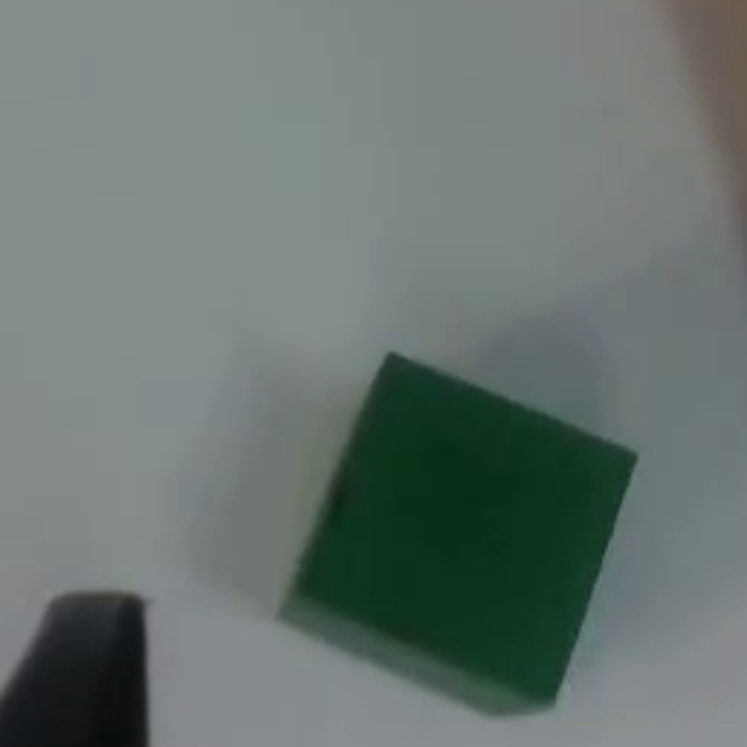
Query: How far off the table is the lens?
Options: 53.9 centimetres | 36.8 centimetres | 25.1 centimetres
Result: 36.8 centimetres
